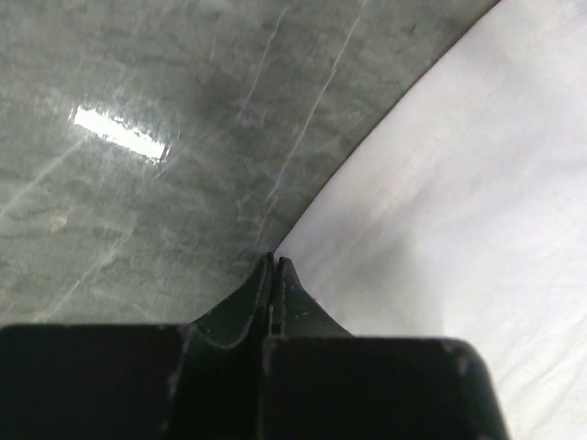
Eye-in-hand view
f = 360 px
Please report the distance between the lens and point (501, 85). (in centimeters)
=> Somewhere near 13.4 cm.
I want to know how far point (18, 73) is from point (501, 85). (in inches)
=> approx 6.4 in
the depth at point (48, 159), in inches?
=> Somewhere near 4.7 in.
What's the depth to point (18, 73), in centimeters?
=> The camera is 10.6 cm from point (18, 73).
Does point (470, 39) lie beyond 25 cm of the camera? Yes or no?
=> no
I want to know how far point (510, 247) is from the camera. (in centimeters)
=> Its depth is about 17.8 cm.
